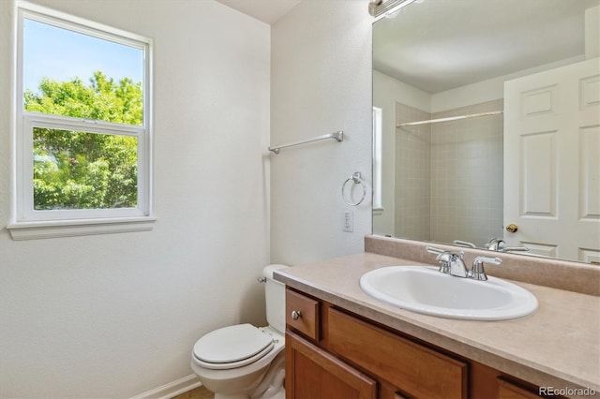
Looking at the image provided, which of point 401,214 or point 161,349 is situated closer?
point 401,214

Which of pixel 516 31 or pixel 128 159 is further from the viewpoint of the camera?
pixel 128 159

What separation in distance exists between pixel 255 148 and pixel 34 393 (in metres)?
1.76

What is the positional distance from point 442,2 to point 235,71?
4.27 ft

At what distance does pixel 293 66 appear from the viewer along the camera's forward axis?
77.5 inches

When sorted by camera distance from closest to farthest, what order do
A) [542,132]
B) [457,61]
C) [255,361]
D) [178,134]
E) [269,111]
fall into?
[542,132] < [457,61] < [255,361] < [178,134] < [269,111]

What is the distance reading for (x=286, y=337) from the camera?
113cm

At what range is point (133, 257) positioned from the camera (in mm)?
1639

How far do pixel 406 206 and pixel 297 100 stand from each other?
3.30ft

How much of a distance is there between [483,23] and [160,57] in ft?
5.35

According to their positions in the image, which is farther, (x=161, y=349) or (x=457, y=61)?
(x=161, y=349)

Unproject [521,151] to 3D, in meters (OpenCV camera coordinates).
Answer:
(0.79, -0.17, 1.04)

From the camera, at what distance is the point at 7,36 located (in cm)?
132

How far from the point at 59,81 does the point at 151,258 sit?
3.41 ft

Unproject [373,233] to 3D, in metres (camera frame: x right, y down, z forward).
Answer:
(0.37, 0.17, 1.49)

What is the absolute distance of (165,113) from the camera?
173 centimetres

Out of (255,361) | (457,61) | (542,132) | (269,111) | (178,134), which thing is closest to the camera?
(542,132)

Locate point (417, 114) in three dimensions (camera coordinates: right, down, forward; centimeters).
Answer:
(55, -40, 138)

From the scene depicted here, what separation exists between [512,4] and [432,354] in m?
1.22

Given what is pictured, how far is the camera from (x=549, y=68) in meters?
0.99

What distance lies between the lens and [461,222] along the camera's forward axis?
1.22 metres

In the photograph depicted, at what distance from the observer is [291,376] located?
1.10 meters

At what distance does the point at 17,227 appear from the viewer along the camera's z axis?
1.32 m
